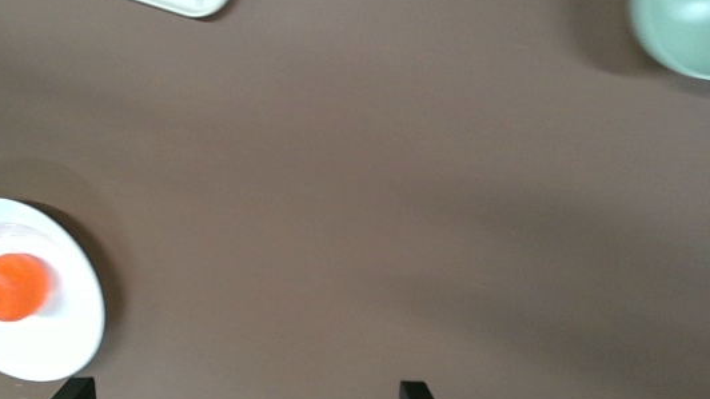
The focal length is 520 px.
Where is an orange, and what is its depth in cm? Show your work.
Pixel: (14, 278)
Edges: (12, 254), (12, 320)
Size in pixels = 320 - 254 = 66 px
Physical size: about 7.2 cm
Depth = focal length * physical size / size in pixels = 520 * 7.2 / 66 = 56.7 cm
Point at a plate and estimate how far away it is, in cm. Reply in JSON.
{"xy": [40, 347], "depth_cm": 60.8}
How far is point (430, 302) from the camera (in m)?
0.497
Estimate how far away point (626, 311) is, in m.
0.456
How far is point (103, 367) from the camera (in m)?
0.621
